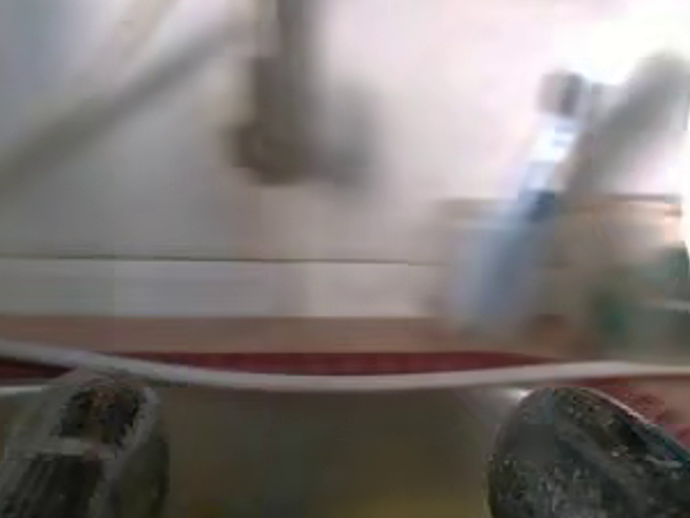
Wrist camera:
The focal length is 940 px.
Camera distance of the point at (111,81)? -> 0.540 m
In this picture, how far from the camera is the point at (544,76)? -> 0.592 m
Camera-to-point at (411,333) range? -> 0.580 m
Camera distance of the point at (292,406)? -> 0.514 m
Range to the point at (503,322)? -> 0.558 m
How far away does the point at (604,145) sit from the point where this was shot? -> 0.611 m
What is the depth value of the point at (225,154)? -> 0.563 m
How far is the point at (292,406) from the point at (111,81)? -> 0.216 m
